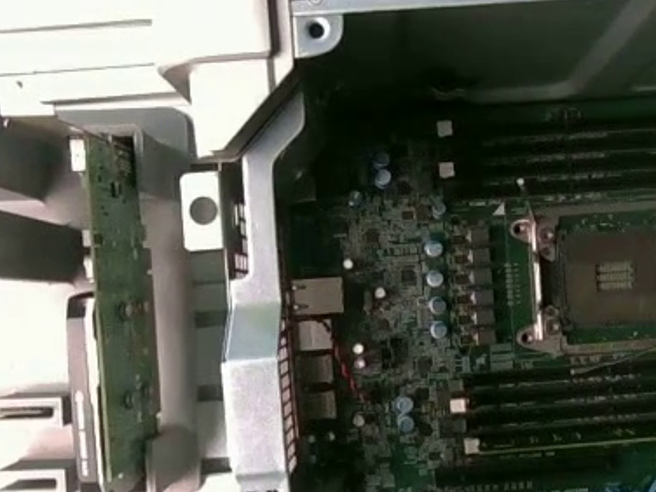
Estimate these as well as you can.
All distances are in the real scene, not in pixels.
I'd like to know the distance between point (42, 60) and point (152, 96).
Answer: about 63 mm
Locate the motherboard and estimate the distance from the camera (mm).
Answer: (416, 269), 348 mm
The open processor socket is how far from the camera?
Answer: about 336 mm
